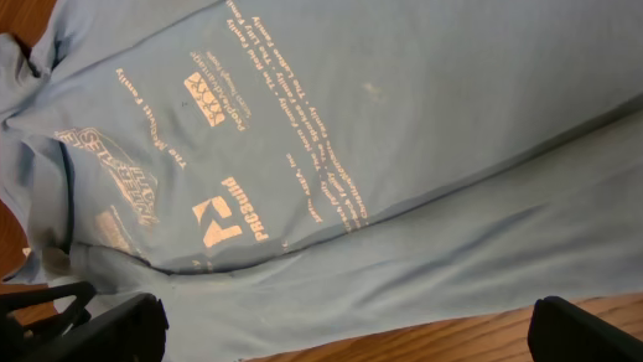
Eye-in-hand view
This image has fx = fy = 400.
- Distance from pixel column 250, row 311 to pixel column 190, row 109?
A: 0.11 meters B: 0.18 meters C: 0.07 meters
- B
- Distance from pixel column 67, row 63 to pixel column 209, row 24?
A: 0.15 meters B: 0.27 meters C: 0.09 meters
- A
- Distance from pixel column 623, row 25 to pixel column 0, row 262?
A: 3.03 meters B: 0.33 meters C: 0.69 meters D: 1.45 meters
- C
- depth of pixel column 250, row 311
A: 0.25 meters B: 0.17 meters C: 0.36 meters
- C
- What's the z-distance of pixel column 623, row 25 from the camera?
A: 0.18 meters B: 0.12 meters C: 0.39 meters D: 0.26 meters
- A
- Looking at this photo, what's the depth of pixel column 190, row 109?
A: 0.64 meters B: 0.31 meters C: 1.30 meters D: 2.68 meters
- B
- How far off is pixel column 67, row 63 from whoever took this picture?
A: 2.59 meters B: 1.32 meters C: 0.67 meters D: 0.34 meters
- D
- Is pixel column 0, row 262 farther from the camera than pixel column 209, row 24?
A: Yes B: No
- A
